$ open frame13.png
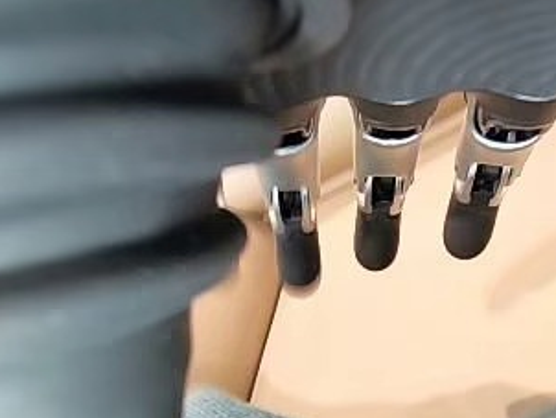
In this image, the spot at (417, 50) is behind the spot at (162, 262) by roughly 0.8 inches.
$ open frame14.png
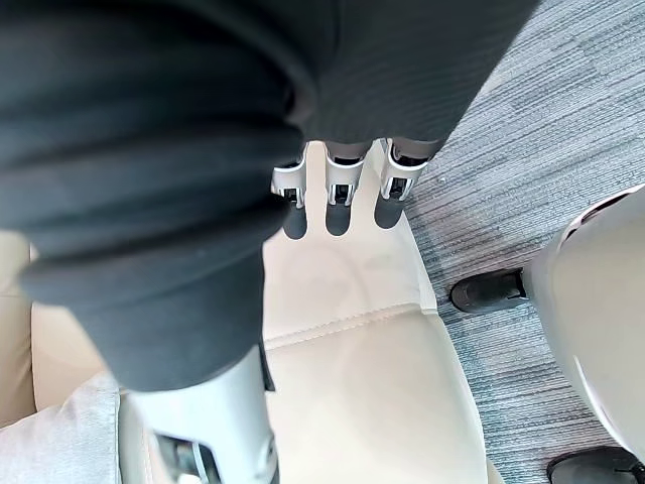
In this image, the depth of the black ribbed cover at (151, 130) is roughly 1.7 inches.
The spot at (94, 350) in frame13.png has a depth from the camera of 2.0 inches.
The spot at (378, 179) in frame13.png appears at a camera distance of 6.0 inches.
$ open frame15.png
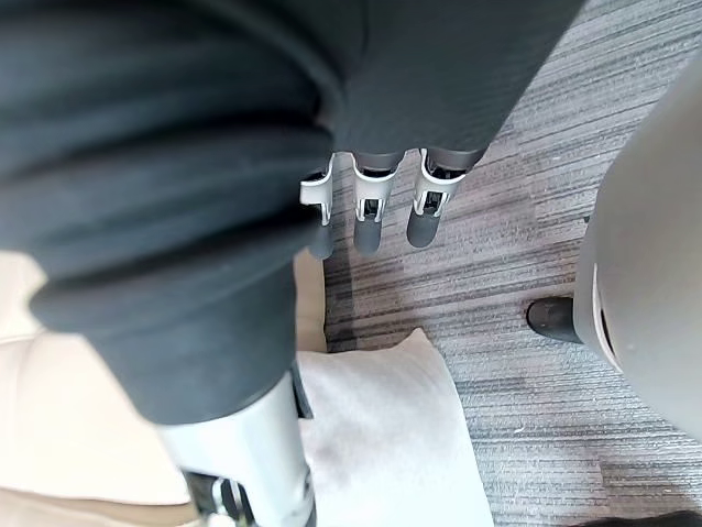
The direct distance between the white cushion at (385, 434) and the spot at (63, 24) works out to 15.1 inches.
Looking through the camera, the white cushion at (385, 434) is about 13.8 inches away.
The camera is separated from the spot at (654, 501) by 16.7 inches.
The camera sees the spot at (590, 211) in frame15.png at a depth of 20.3 inches.
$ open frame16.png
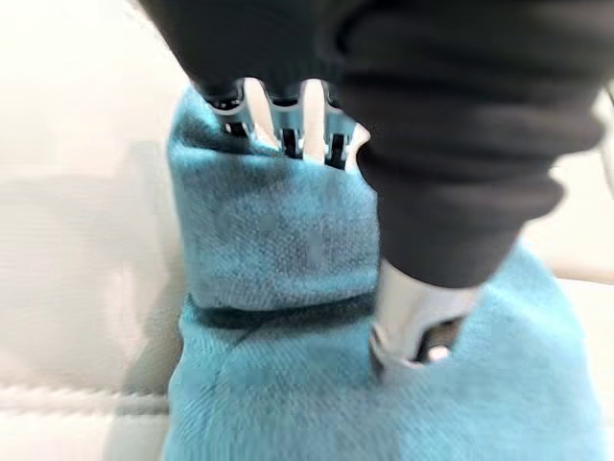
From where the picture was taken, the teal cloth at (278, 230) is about 4.1 inches away.
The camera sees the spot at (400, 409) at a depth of 3.5 inches.
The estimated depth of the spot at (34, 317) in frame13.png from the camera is 1.9 inches.
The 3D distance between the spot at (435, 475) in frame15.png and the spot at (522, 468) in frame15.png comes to 7.9 inches.
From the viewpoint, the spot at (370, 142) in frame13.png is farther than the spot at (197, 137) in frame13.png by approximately 3.4 inches.
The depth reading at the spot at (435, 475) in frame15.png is 15.0 inches.
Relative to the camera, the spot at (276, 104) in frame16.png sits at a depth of 4.2 inches.
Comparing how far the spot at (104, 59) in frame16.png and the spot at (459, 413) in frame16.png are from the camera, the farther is the spot at (104, 59) in frame16.png.
